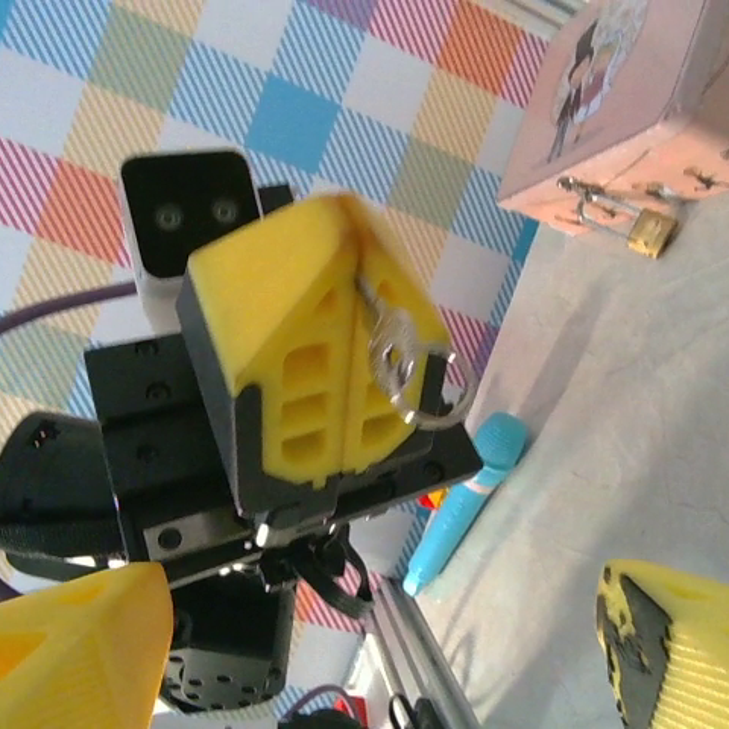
What's the sideways correction so the jaws line up with the small brass padlock in centimetres? Tell me briefly.
19.9 centimeters to the right or so.
What's the sideways correction so the jaws line up with the pink tin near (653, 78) in centimetres? Tell me briefly.
17.3 centimeters to the right or so.
How far off is the key from the fingertips in each gripper direction in centimetres? Reply in plain English.
0.1 centimeters to the right, 2.5 centimeters up and 4.0 centimeters forward in the gripper frame.
Using the camera on my hand, how far up or down is the pink tin from where I point in centimetres? Tell me briefly.
Estimate: 7.1 centimeters up.
if the hand moves 70 centimeters straight ahead, does it still fall short of the small brass padlock
(yes/no)
no
How far forward, along the gripper's axis, is the pink tin from the tips of the jaws in centimetres? Tell me briefly.
The pink tin is 34.5 centimeters ahead.
